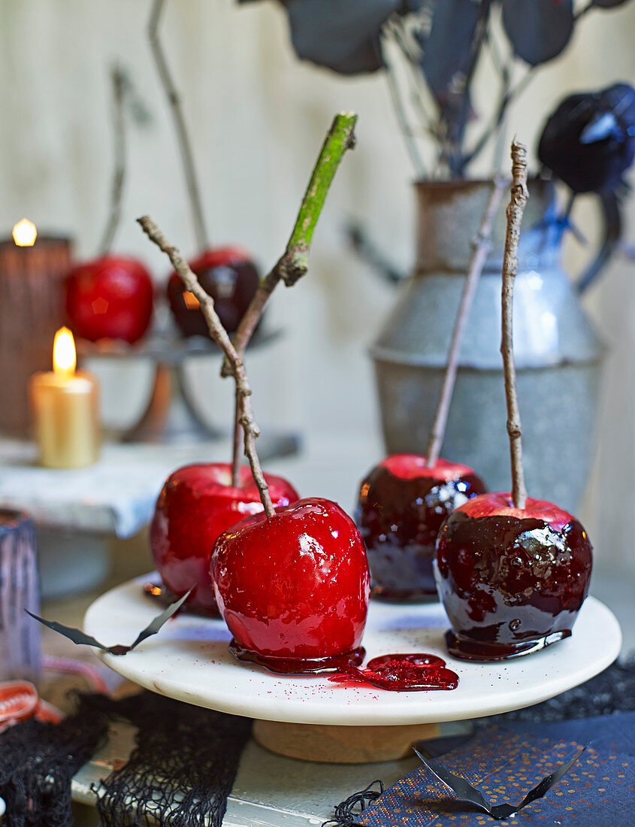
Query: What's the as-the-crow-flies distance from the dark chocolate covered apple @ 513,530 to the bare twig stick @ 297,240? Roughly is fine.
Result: about 18 centimeters
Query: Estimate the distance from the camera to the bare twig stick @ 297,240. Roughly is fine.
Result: about 70 centimeters
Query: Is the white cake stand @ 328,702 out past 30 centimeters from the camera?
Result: yes
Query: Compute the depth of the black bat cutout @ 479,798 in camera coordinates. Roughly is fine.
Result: about 64 centimeters
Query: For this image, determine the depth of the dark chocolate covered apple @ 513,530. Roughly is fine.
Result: about 67 centimeters
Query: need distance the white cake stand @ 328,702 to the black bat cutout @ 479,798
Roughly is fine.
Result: about 8 centimeters
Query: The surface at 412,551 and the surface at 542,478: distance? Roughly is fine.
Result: about 17 centimeters
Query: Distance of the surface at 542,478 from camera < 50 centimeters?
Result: no
